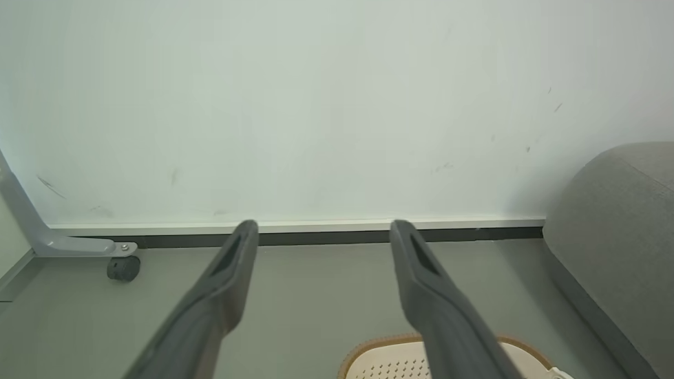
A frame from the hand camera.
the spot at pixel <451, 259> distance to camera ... 78.4 cm.
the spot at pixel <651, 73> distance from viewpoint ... 67.9 cm.
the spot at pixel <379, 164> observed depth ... 71.1 cm.
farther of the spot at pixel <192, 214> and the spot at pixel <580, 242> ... The spot at pixel <192, 214>.
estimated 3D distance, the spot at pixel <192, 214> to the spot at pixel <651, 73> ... 98.8 cm.
